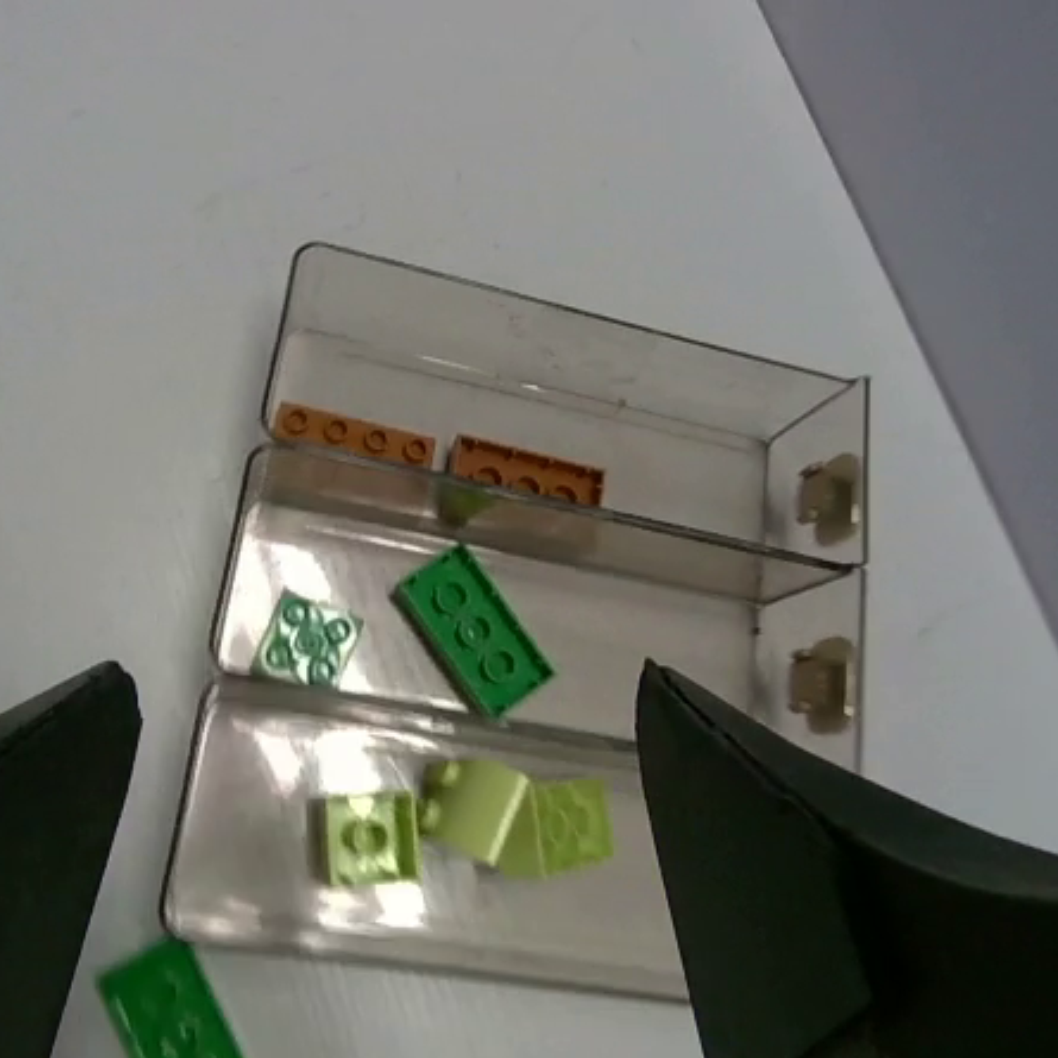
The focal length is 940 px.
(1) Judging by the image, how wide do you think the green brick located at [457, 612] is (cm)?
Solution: 3.5 cm.
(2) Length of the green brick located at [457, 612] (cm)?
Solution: 6.3 cm.
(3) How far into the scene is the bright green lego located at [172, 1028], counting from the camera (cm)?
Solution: 31.0 cm.
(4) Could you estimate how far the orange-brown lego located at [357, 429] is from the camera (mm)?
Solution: 369 mm.
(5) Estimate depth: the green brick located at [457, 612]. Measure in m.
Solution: 0.360 m.
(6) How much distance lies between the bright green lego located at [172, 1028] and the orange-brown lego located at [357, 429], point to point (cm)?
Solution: 22.6 cm.
